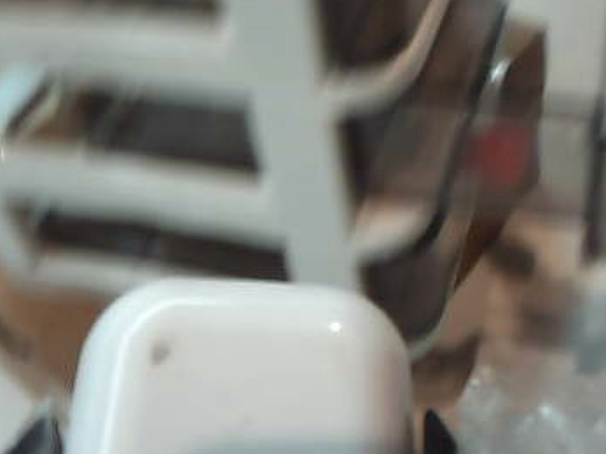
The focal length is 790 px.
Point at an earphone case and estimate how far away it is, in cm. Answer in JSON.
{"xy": [238, 423], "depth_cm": 8.8}
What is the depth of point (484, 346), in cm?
34.7
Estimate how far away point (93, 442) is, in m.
0.086
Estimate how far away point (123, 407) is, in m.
0.088
